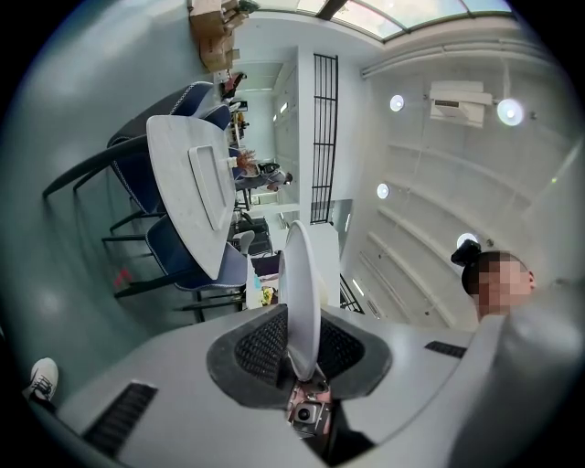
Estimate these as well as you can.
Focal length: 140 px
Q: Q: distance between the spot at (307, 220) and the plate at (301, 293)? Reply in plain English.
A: Approximately 5.44 meters.
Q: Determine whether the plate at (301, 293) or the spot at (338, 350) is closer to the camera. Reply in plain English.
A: The nearer one is the spot at (338, 350).
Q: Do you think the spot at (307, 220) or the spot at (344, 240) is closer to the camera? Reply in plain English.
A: the spot at (307, 220)
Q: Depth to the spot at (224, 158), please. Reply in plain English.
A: Depth: 0.94 meters.
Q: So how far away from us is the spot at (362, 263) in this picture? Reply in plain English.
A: Estimated at 6.61 meters.
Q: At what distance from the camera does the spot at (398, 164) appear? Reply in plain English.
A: It's roughly 4.01 meters from the lens.
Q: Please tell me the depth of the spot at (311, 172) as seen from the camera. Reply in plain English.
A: Approximately 4.46 meters.
